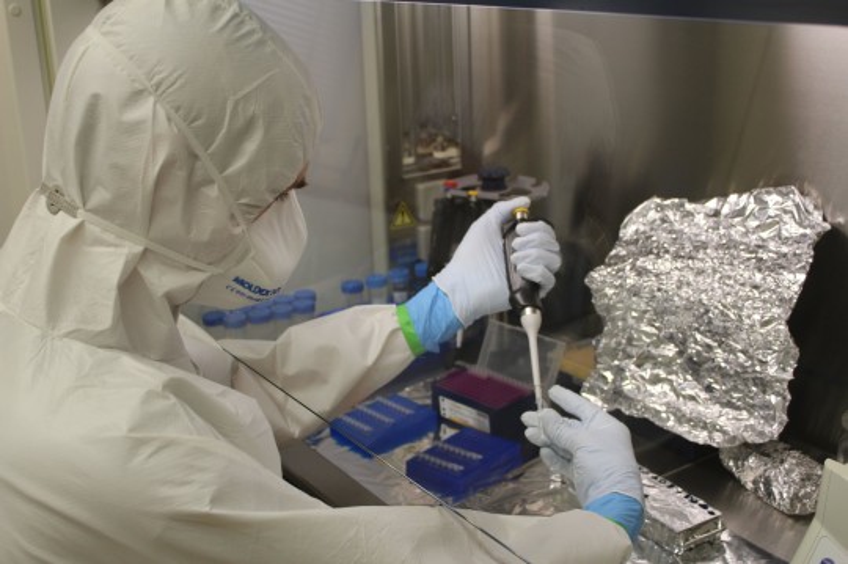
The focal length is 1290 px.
distance from the blue nitrile glove near 591,456 to the face mask near 263,260 is roughly 0.41 m
The span of the crumpled aluminum foil near 705,313 from edge to edge is 0.30 m.
A gripper closing on the blue nitrile glove near 591,456 needs an opening of about 0.08 m.
